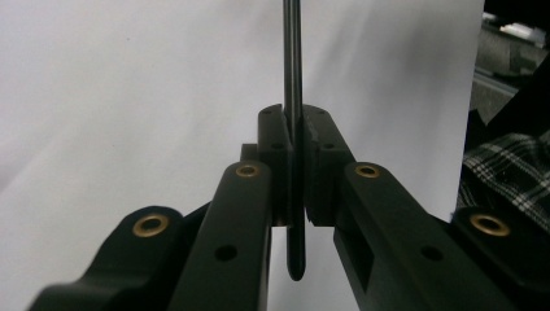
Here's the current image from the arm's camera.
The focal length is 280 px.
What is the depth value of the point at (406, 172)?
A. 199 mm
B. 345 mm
A.
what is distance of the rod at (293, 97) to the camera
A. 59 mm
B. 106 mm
B.
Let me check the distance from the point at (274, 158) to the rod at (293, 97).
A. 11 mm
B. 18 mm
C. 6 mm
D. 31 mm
D.
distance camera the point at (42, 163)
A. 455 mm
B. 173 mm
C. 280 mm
B.
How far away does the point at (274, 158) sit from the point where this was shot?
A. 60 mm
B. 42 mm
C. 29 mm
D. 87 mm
D.
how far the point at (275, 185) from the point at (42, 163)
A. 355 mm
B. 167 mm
B.
